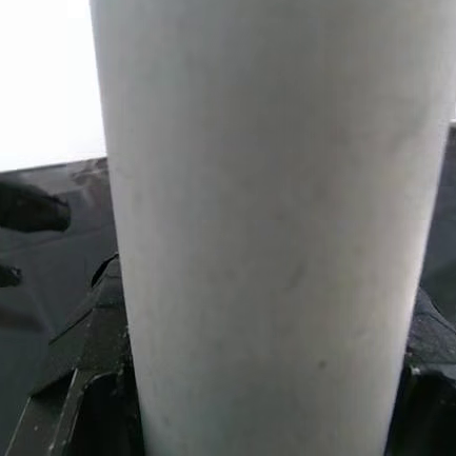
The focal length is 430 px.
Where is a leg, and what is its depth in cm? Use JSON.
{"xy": [275, 203], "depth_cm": 4.4}
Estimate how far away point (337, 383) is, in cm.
5.2
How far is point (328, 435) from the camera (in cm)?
5.5
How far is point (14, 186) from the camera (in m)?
0.239
